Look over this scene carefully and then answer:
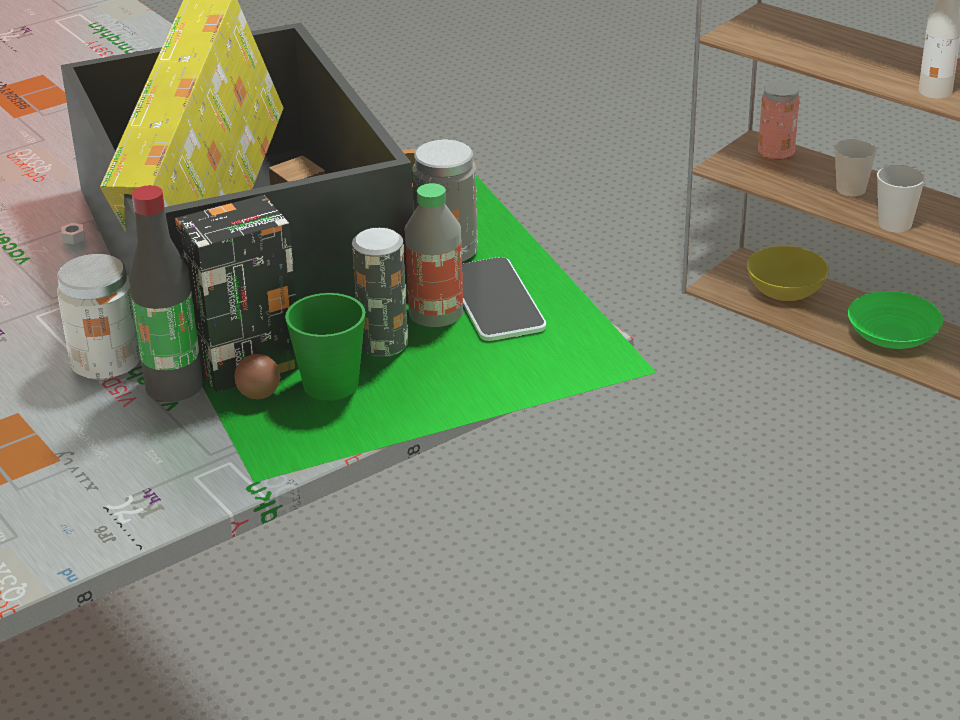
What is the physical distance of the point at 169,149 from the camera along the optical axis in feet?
6.281

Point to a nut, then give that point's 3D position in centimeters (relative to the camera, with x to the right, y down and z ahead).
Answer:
(73,233), at (-48.1, -15.0, 214.4)

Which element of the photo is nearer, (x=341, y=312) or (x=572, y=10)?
(x=341, y=312)

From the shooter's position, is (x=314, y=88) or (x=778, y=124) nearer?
(x=314, y=88)

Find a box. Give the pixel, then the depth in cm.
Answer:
(239,285), 183.8 cm

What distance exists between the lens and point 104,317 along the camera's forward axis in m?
1.868

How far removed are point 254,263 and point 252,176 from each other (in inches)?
12.04

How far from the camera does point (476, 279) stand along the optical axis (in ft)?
6.730

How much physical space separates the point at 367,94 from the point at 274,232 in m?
2.831

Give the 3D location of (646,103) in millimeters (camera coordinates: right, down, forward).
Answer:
(417, -642, 4531)

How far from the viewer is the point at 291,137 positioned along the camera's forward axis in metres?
2.317

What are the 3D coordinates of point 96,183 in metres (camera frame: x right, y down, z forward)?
(-0.444, -0.204, 2.096)

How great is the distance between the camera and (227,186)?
2.052m

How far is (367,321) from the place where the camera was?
1914 mm

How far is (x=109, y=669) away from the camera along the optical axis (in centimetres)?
290.6

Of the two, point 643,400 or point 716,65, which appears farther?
point 716,65

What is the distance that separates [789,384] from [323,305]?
1.807m

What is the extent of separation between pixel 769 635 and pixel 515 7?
8.403ft

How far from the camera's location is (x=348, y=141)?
6.953 feet
